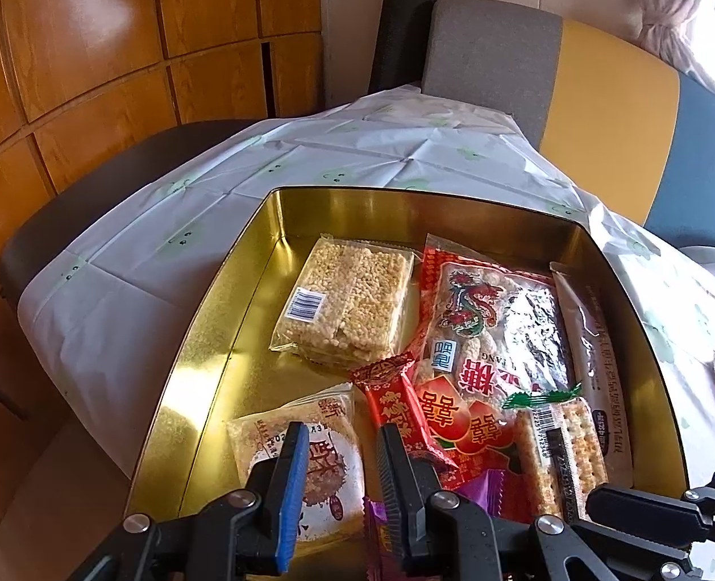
Input: Give the 3D distance separating the long red candy at x=395, y=393 and the gold tin at x=207, y=306.
Output: 11.5 cm.
Input: Please report how much more distance separates the camera from the white cloth at x=145, y=238 than from the long red candy at x=395, y=393.
Output: 15.8 cm.
Input: For this image, determine the depth of the spot at x=423, y=503.
Output: 7.1 cm.
Input: depth of the spot at x=103, y=481
Output: 55.7 cm.
Input: Depth-wise, the gold tin at x=207, y=306 or the round cookie packet at x=258, y=444: which comes first?
Output: The round cookie packet.
Input: Give the depth of the rice-crisp packet at x=344, y=301 relative to the camera.
Output: 22.5 cm.
